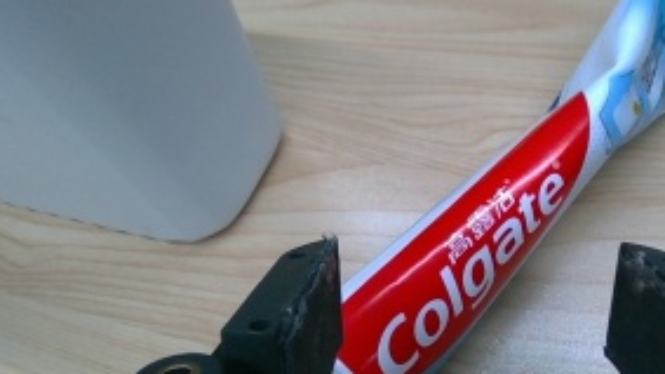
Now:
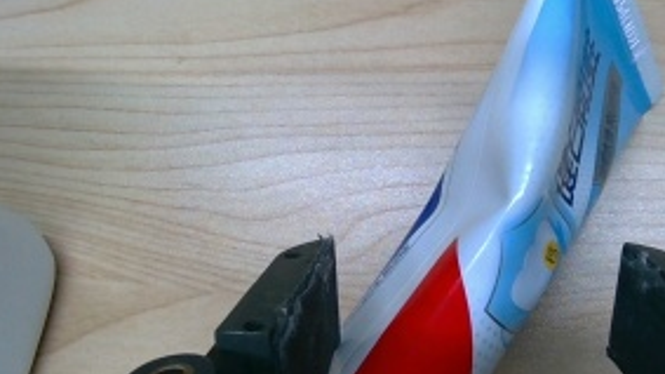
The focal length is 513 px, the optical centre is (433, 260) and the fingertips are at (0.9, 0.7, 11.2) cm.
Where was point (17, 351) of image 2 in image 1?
[243, 182]
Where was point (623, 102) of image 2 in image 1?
out of view
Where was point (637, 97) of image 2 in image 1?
out of view
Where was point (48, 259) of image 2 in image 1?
[277, 134]
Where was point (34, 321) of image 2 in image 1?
[258, 167]
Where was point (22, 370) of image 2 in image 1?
[245, 194]
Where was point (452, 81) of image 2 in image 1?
[561, 64]
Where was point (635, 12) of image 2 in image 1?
out of view
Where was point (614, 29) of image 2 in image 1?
out of view
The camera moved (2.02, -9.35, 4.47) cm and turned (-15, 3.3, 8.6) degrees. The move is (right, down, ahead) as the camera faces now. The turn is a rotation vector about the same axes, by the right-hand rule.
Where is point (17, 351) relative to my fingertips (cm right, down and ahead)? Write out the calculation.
Same point in image 1: (243, 182)
Lens distortion: small
Without the rotation = (243, 182) rotated by (15, -3.3, -8.6) degrees = (172, 68)
Shift in y = 68 − 351 = -283 px
Pixels from centre = 68 − 260 = -192 px
Depth = (focal length × move down − pixels from centre × move ahead) / shift = (513 × (-9.35) − (-192) × 4.47) / (-283) = (-4796.55 − (-858.24)) / (-283) = -3938.31 / (-283) = 13.9 cm
Right of the camera = (x − centre x) × depth / focal length = (17 − 433) × 13.9 / 513 = -11.3 cm
Down from the camera = (y − centre y) × depth / focal length = (351 − 260) × 13.9 / 513 = 2.5 cm
Offset = (right, down, depth) − fingertips = (-11.3, 2.5, 13.9) − (0.9, 0.7, 11.2) = (-12.2, 1.8, 2.7) cm
Between the fingers? no
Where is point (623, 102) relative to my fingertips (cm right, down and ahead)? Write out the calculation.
Same point in image 1: out of view, so can't triangulate
Estimated depth ≈ 13.0 cm
Right of the camera = (x − centre x) × depth / focal length = (623 − 433) × 13.0 / 513 = 4.8 cm
Down from the camera = (y − centre y) × depth / focal length = (102 − 260) × 13.0 / 513 = -4.0 cm
Offset = (right, down, depth) − fingertips = (4.8, -4.0, 13.0) − (0.9, 0.7, 11.2) = (3.9, -4.7, 1.8) cm
Between the fingers? no
